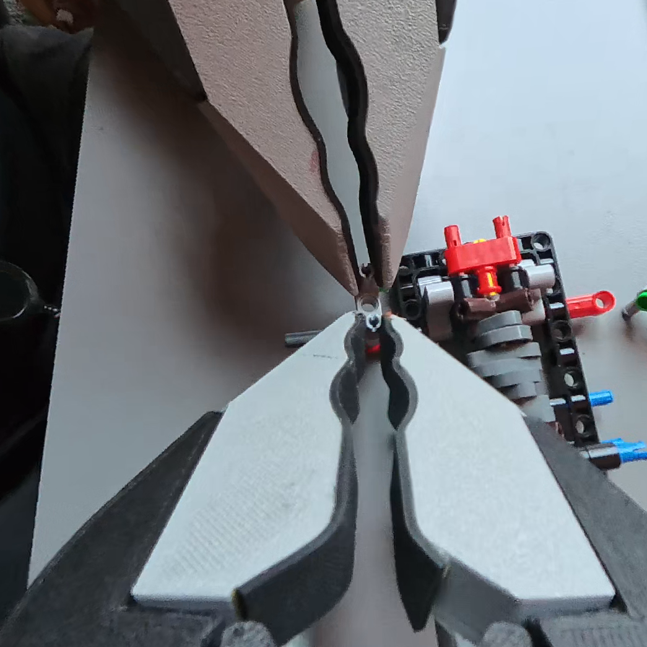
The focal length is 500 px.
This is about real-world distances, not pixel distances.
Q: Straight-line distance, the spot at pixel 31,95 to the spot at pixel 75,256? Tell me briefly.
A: Around 19.6 centimetres.
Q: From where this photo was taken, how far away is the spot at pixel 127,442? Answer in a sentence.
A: It's roughly 17.5 centimetres from the lens.
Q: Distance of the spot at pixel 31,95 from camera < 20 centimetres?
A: no
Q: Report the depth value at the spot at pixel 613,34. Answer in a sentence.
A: It's 20.2 centimetres away.
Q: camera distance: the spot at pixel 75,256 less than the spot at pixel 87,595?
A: no
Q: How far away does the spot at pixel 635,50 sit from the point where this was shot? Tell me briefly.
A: Roughly 19.9 centimetres.
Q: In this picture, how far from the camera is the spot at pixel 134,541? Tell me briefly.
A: 7.2 centimetres.
